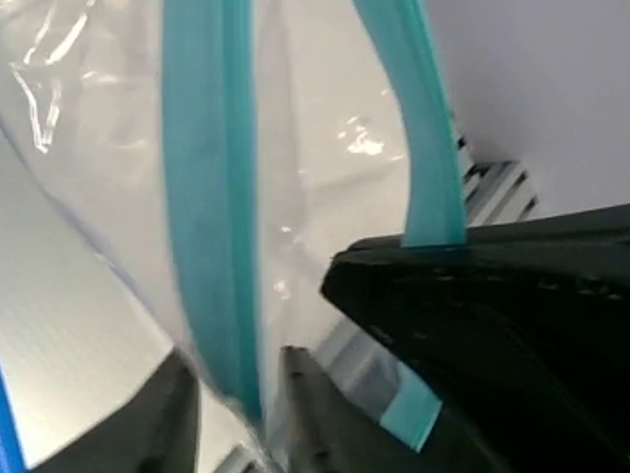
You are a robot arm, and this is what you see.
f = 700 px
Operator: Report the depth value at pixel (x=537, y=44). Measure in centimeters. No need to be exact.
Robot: Maybe 60 centimeters.
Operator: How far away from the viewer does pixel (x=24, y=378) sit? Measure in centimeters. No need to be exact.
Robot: Depth: 36 centimeters.
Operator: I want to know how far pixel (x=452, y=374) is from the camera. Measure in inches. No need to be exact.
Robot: Somewhere near 6 inches.
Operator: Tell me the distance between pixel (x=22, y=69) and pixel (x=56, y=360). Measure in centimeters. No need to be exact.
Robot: Approximately 16 centimeters.
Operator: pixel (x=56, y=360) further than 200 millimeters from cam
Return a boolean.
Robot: True
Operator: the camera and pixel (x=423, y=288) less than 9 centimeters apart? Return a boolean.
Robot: False
